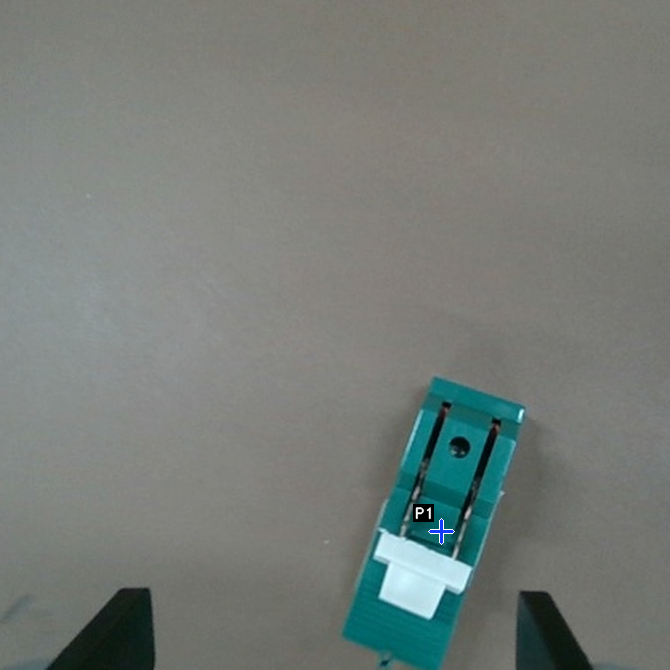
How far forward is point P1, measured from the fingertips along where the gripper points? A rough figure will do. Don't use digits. three inches
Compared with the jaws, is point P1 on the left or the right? right
